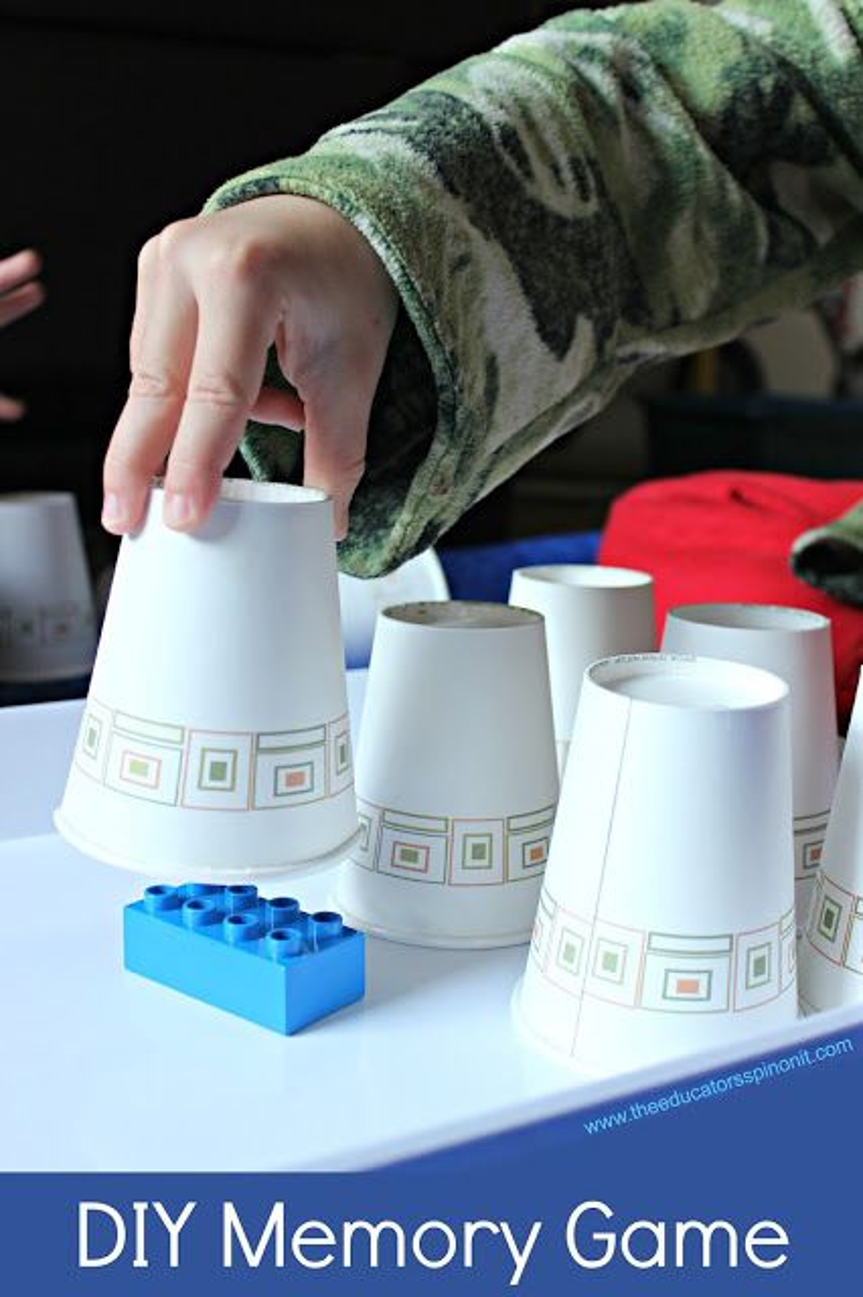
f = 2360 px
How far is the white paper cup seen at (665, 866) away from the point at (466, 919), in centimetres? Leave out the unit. 10.1
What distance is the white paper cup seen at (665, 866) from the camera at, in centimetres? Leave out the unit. 55.5
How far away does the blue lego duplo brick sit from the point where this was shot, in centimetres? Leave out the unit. 59.4
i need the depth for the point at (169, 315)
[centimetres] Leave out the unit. 58.7
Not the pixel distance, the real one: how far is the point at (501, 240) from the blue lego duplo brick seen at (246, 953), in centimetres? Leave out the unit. 20.3
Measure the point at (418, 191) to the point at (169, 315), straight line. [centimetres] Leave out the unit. 7.5
